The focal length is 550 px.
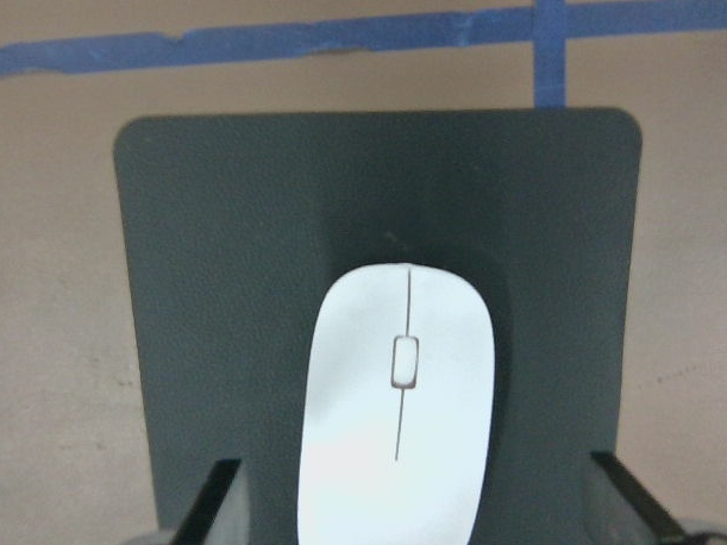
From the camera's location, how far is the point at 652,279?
185 mm

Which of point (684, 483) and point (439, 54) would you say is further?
point (684, 483)

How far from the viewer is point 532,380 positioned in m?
0.192

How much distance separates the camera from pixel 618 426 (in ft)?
0.646

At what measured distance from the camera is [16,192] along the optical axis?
0.565ft

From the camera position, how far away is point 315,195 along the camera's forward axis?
17.5 centimetres

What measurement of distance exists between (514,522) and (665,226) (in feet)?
0.390

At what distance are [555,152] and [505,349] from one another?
0.220 ft

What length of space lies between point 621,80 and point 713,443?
0.134 meters

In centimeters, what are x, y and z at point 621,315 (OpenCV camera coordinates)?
(8.8, 1.5, 18.8)

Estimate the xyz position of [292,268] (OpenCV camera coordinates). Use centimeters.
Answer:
(-2.3, -0.1, 18.1)

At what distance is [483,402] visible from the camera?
17.2cm

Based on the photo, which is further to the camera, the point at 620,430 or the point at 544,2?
the point at 620,430

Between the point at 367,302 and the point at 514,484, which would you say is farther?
the point at 514,484

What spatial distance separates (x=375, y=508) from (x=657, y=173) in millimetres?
141

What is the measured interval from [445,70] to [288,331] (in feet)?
0.318

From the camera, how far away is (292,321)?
0.185 m

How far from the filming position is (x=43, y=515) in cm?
19.7

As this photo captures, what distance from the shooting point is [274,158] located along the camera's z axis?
0.173 metres

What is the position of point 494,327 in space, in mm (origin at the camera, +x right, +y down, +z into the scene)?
(44, 19, 187)

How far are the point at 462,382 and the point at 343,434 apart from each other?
0.040 meters
